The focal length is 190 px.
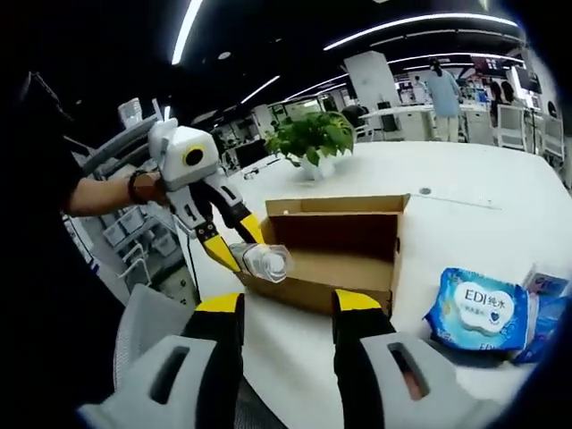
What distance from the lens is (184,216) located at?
0.20 meters

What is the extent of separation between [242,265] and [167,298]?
0.838ft

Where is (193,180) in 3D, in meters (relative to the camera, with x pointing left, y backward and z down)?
(0.117, -0.214, -0.039)

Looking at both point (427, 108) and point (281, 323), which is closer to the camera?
point (281, 323)

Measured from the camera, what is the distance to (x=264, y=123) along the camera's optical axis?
5.42m

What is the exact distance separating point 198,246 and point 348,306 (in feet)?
2.21

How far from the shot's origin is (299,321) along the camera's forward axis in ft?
0.88

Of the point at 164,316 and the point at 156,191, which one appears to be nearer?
the point at 156,191

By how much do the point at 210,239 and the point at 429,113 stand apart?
3.63 m

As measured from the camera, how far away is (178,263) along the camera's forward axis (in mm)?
2208

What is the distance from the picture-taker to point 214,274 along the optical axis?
0.46m

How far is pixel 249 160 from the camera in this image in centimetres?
305.3

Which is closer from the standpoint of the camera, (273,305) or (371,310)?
(371,310)

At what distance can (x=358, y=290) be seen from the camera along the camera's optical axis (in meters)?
0.19

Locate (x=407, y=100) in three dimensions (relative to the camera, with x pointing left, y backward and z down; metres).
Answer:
(-3.325, -3.710, -3.032)

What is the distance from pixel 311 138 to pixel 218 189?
1.732 ft

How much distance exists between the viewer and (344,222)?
0.34 metres

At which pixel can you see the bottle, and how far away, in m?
[262,261], 0.160 m
